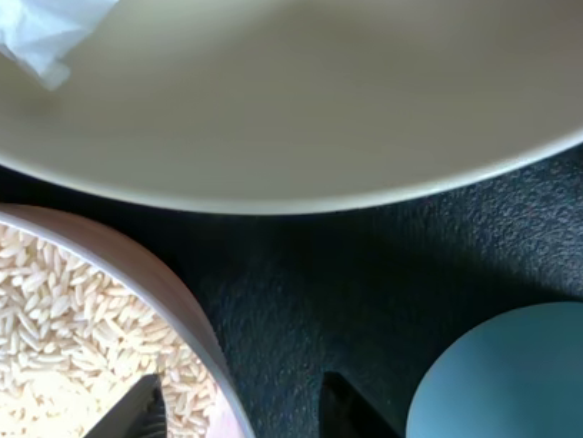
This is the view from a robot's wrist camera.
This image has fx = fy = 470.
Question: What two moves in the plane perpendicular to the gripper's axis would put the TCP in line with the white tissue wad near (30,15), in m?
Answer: Left 0.033m, up 0.071m

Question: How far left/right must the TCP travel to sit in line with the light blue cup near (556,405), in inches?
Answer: Right 2.6in

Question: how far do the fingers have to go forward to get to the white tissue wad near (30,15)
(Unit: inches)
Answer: 0.4in

